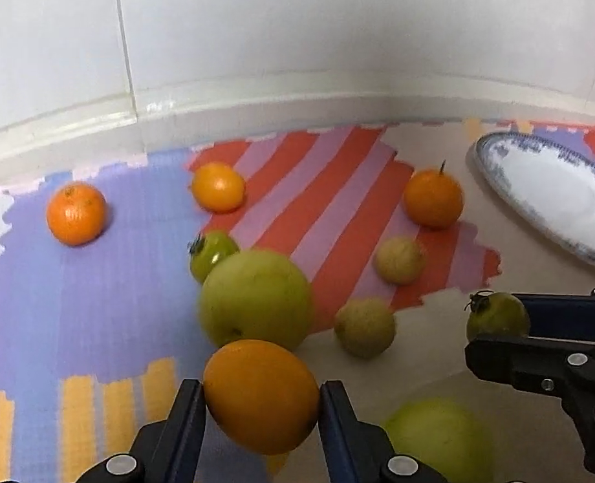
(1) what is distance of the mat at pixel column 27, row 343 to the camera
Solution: 0.169 m.
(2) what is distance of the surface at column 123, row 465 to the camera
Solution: 0.066 m.
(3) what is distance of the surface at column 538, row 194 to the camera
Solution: 0.304 m.
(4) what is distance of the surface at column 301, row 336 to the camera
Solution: 0.162 m.
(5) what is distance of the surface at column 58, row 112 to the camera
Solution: 0.260 m.
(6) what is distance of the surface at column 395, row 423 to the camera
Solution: 0.120 m.
